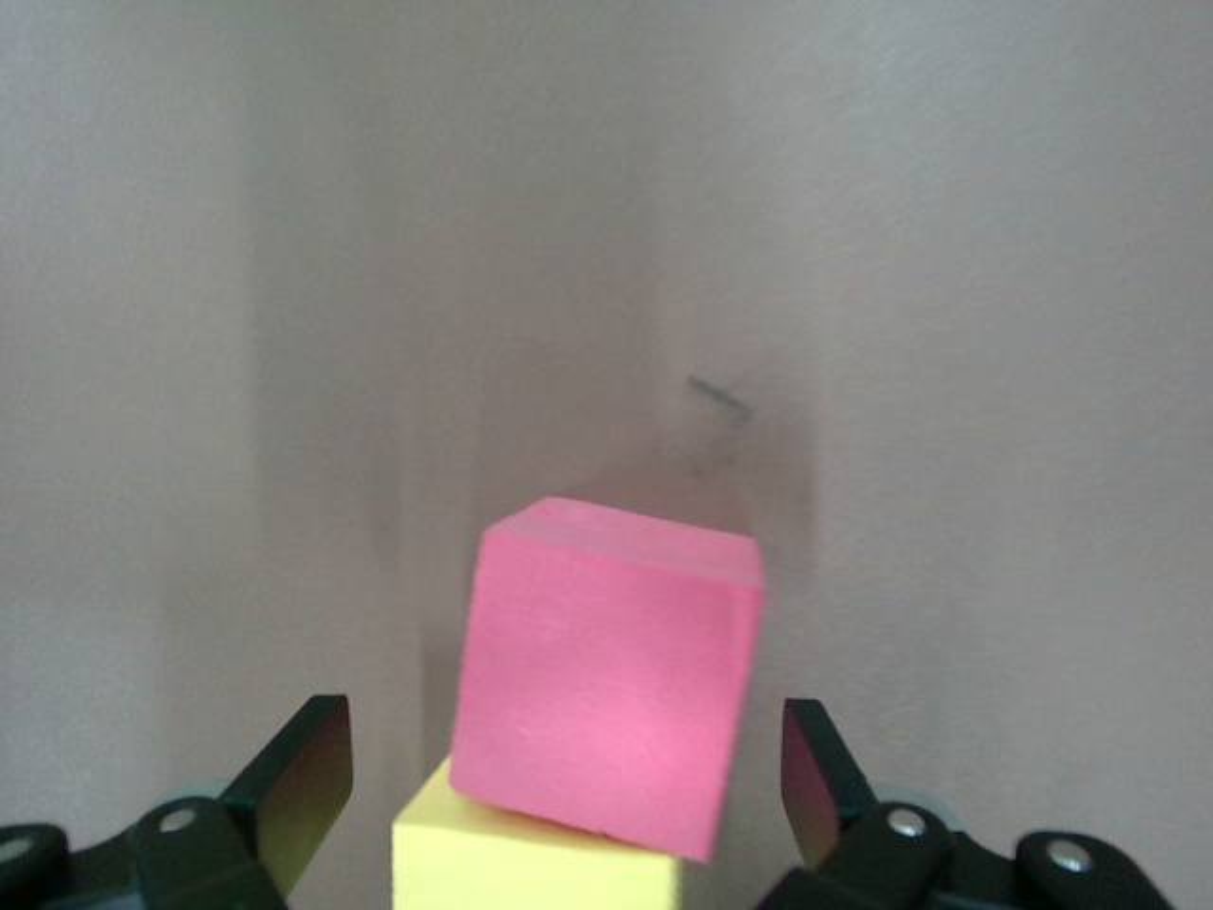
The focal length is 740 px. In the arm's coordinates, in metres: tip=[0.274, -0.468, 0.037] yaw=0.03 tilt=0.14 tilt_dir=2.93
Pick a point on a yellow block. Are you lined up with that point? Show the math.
Yellow block: at (469, 854)
Going straight down, the gripper lands at: (566, 740)
Error right in the picture ≈ -0.019 m
Error up in the picture ≈ -0.019 m
Picture right, in the arm's axes = (cos(yaw), sin(yaw)) = (cos(0.03), sin(0.03)) = (1.000, 0.030)
Picture up, in the arm's axes = (-sin(yaw), cos(yaw)) = (-0.030, 1.000)
Move = error right * picture right + error up * picture up = -0.019 * (1.000, 0.030) + (-0.019) * (-0.030, 1.000) = (-0.018, -0.020) m
New position = tip + move = (0.274, -0.468) + (-0.018, -0.020) = (0.256, -0.488) m
Length of the move = sqrt((-0.018)^2 + (-0.020)^2) = 0.027 m
Lined up (within 0.02 m)? 0.027 >= 0.02, so no
